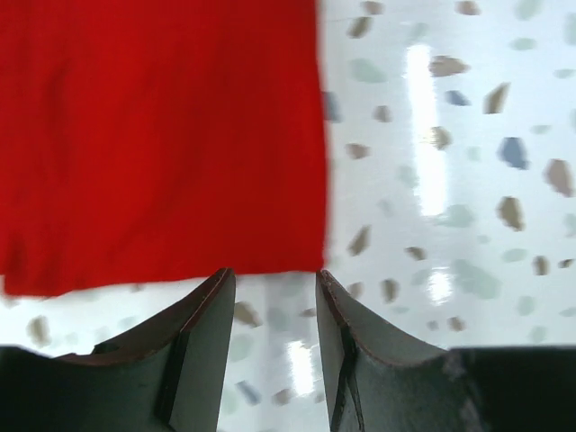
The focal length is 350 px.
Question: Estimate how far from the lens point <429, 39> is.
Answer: Approximately 192 millimetres.

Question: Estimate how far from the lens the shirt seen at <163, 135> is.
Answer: Approximately 205 millimetres.

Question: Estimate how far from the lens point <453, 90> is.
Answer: Approximately 190 millimetres.

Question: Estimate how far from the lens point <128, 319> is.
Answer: Approximately 213 millimetres.

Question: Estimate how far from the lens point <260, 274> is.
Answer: Approximately 203 millimetres.

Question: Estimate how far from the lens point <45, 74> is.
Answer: Approximately 211 millimetres.

